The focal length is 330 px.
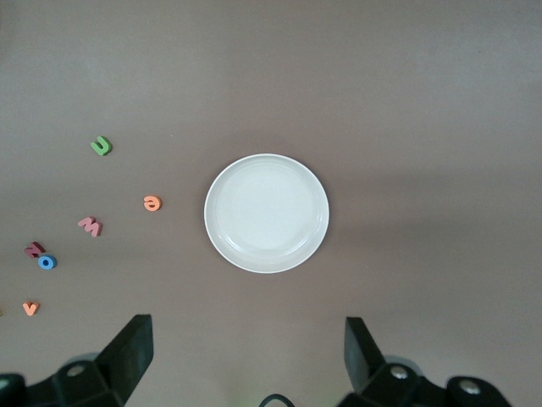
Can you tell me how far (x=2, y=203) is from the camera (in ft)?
1.777

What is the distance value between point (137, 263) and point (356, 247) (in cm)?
38.0

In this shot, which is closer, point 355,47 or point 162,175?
point 355,47

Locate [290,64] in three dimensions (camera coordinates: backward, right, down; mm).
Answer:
(-485, 25, -209)

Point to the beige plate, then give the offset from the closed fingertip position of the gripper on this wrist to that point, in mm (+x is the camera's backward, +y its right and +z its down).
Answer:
(268, 212), offset (-377, 2, -47)

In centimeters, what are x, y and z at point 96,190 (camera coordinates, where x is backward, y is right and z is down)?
(-53.5, -29.0, -2.4)

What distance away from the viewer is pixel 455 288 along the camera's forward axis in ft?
1.910

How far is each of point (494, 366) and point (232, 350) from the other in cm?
50.2

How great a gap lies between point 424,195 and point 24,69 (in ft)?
2.137

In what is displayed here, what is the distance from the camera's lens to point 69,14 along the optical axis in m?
0.468

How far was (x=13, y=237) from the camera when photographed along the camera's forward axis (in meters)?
0.558

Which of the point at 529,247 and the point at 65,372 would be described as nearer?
the point at 65,372

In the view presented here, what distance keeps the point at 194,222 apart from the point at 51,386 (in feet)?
1.497

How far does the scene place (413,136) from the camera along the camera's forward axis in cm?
51.4

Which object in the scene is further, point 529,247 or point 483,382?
point 529,247

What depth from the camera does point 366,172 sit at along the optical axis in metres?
0.528

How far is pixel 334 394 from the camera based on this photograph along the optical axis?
0.646 metres

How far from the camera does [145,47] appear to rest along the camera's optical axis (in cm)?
47.9
